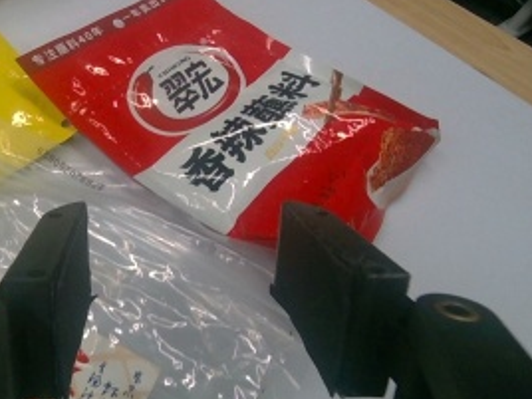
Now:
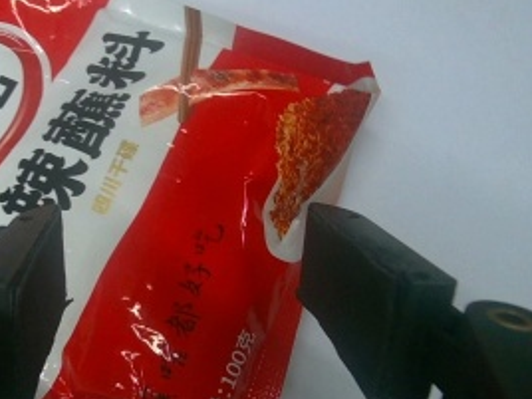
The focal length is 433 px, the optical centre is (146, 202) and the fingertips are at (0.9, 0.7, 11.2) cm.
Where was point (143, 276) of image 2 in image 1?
[292, 189]
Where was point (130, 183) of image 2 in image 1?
[290, 146]
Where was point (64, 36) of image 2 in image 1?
[256, 67]
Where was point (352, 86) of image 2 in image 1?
[425, 130]
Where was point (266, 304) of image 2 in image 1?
[359, 223]
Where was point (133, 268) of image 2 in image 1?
[287, 185]
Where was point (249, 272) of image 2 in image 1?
[355, 198]
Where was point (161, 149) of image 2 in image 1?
[312, 133]
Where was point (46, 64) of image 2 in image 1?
[243, 78]
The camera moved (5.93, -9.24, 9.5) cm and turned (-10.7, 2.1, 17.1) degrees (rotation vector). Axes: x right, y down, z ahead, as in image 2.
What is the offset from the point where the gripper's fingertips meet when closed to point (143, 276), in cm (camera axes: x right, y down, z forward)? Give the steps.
Match in image 1: (292, 189)
Lens distortion: small
Corrected for the turn = (292, 189) rotated by (10.7, -2.1, -17.1) degrees = (257, 67)
Parallax in y = 67 − 276 = -209 px
Pixels from centre = 67 − 202 = -135 px
Depth = (focal length × move down − pixels from centre × move ahead) ÷ parallax = (433 × (-9.24) − (-135) × 9.5) ÷ (-209) = (-4000.92 − (-1282.5)) ÷ (-209) = -2718.42 ÷ (-209) = 13.0 cm
Right of the camera = (x − centre x) × depth ÷ focal length = (143 − 146) × 13.0 ÷ 433 = -0.1 cm
Down from the camera = (y − centre y) × depth ÷ focal length = (276 − 202) × 13.0 ÷ 433 = 2.2 cm
Offset = (right, down, depth) − fingertips = (-0.1, 2.2, 13.0) − (0.9, 0.7, 11.2) = (-1.0, 1.5, 1.8) cm
Would closing now pinch that exact spot? no
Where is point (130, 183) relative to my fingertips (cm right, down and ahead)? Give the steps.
Match in image 1: (290, 146)
Lens distortion: small
Corrected for the turn = (290, 146) rotated by (10.7, -2.1, -17.1) degrees = (244, 23)
Parallax in y = 23 − 183 = -160 px
Pixels from centre = 23 − 202 = -179 px
Depth = (focal length × move down − pixels from centre × move ahead) ÷ parallax = (433 × (-9.24) − (-179) × 9.5) ÷ (-160) = (-4000.92 − (-1700.5)) ÷ (-160) = -2300.42 ÷ (-160) = 14.4 cm
Right of the camera = (x − centre x) × depth ÷ focal length = (130 − 146) × 14.4 ÷ 433 = -0.5 cm
Down from the camera = (y − centre y) × depth ÷ focal length = (183 − 202) × 14.4 ÷ 433 = -0.6 cm
Offset = (right, down, depth) − fingertips = (-0.5, -0.6, 14.4) − (0.9, 0.7, 11.2) = (-1.4, -1.3, 3.2) cm
Would closing now pinch that exact spot? no
